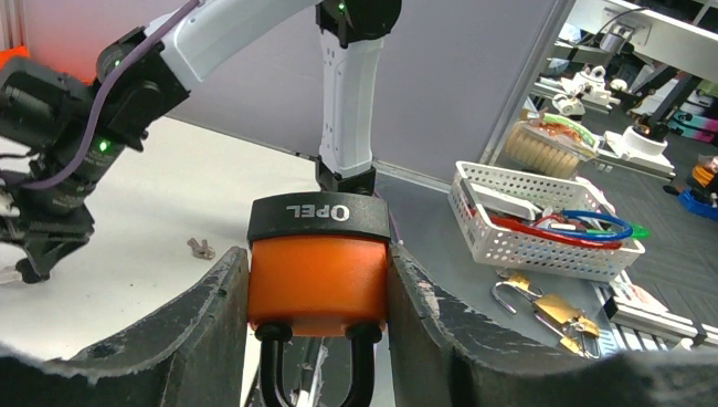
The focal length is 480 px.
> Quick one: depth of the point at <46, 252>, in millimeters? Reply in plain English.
The range from the camera to the point at <46, 252> is 490 mm.
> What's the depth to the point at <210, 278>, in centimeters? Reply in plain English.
The camera is separated from the point at <210, 278> by 11.5 cm.
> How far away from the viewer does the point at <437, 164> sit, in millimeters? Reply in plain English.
Seen from the camera, the point at <437, 164> lies at a depth of 1020 mm.
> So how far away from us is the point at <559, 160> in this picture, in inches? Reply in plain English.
Relative to the camera, the point at <559, 160> sits at a depth of 43.0 in.
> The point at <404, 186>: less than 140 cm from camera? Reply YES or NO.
YES
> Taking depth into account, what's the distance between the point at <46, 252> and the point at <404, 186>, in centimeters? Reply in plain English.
The vector from the point at <46, 252> to the point at <404, 186> has a length of 64.8 cm.
